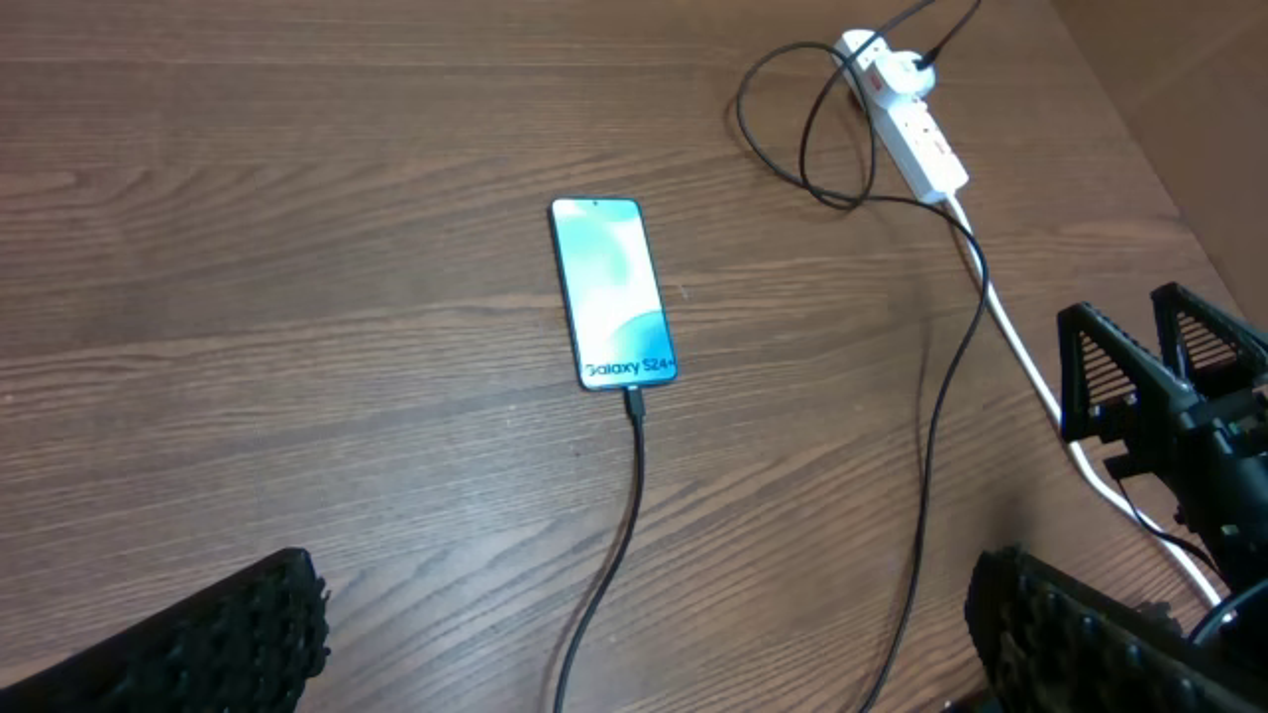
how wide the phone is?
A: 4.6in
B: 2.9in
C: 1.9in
B
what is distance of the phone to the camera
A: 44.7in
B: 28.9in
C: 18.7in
C
